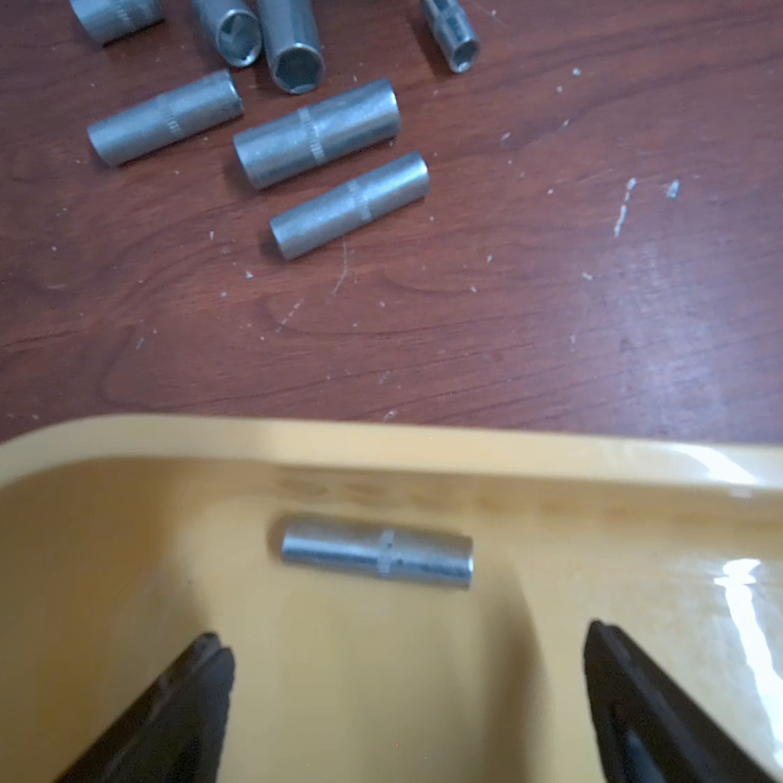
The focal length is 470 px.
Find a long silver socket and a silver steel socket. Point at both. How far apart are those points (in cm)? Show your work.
Long silver socket: at (185, 111), depth ≈ 14.4 cm
Silver steel socket: at (320, 220), depth ≈ 13.5 cm
Difference across the image ≈ 5.6 cm
Depth difference = 14.4 - 13.5 = 0.9 cm
Straight-line distance = √(difference across the image² + depth difference²) = √(5.6² + 0.9²) = 5.7 cm
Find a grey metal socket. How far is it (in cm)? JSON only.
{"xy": [116, 7], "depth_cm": 15.1}
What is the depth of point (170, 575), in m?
0.125
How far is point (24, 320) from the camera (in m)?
0.144
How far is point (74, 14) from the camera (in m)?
0.161
